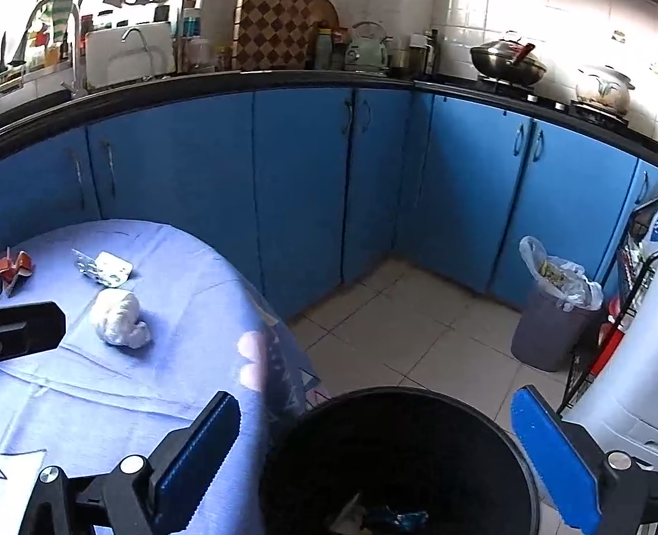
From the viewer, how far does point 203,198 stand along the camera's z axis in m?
0.706

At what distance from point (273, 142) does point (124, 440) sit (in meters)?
0.743

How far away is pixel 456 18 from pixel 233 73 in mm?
1350

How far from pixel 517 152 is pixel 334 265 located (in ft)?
2.435

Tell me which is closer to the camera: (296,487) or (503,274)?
(296,487)

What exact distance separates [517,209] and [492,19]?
1032 millimetres

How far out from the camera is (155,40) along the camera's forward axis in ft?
2.580

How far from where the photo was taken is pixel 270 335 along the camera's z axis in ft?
0.915

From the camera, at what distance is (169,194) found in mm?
635

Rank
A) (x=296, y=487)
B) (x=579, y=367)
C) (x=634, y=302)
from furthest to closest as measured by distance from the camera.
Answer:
1. (x=579, y=367)
2. (x=634, y=302)
3. (x=296, y=487)

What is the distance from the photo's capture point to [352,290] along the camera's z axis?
1311 mm

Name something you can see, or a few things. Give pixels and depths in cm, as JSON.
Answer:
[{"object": "black bin", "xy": [509, 479], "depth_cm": 22.5}, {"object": "lined grey bin", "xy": [553, 322], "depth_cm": 86.4}, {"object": "table", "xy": [96, 417], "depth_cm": 17.8}, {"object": "tiled floor", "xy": [420, 328], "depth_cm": 114.6}, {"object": "tissue", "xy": [118, 325], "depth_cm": 22.0}]

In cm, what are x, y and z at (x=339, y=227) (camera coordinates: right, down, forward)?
(3.5, -13.4, 113.8)

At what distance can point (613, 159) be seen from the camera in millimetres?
753

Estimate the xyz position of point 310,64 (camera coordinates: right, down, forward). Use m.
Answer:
(-0.109, -0.900, 1.338)

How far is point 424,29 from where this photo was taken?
1389 mm

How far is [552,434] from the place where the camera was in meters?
0.068

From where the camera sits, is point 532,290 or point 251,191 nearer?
point 251,191
